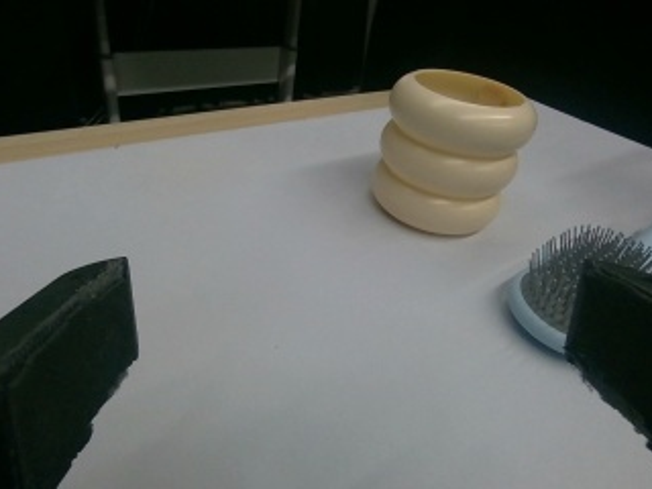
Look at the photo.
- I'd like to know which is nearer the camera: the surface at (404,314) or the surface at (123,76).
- The surface at (404,314)
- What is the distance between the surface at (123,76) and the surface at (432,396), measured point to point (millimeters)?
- Approximately 1646 mm
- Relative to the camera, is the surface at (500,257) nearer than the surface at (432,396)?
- No
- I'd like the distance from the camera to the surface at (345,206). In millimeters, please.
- Approximately 353 mm
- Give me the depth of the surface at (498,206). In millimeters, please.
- Approximately 345 mm
